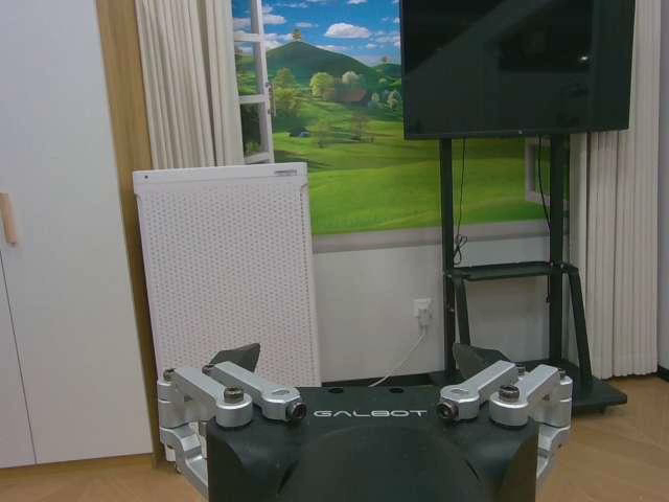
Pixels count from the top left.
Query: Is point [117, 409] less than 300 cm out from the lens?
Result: yes
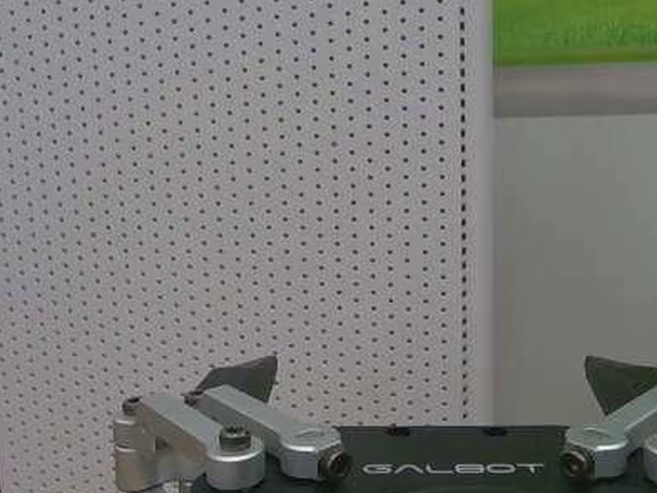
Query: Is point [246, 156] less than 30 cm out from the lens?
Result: no
